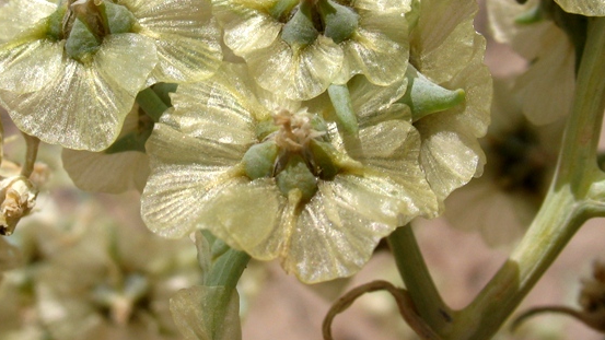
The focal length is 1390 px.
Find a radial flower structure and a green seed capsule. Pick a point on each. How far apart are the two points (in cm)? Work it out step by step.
Radial flower structure: at (287, 173), depth ≈ 5.7 cm
Green seed capsule: at (429, 95), depth ≈ 5.7 cm
Offset across the image ≈ 0.7 cm
Depth offset = 5.7 − 5.7 = 0.0 cm
Distance = √(offset across the image² + depth offset²) = √(0.7² + 0.0²) = 0.7 cm
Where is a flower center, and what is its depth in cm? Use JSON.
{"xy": [293, 154], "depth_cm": 5.7}
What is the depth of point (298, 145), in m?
0.056
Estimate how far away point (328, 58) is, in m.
0.058
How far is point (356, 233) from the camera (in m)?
0.055
